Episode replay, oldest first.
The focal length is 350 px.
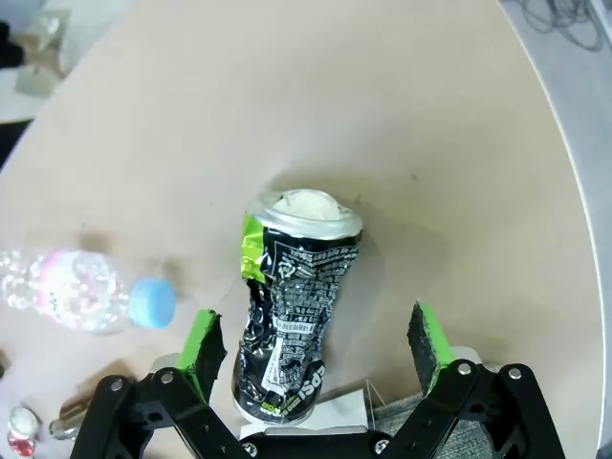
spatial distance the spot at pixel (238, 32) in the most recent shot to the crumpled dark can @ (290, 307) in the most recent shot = 0.15 metres
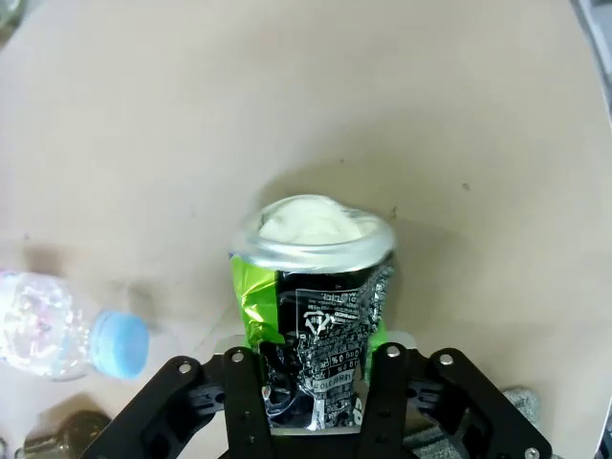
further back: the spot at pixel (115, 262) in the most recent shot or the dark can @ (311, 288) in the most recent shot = the spot at pixel (115, 262) in the most recent shot
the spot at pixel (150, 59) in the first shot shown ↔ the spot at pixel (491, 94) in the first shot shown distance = 0.20 metres
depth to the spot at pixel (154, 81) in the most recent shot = 0.13 metres
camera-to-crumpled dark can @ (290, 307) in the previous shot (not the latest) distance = 0.17 metres
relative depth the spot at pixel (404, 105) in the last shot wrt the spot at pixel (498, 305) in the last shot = -0.03 metres
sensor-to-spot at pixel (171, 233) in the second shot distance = 0.15 metres
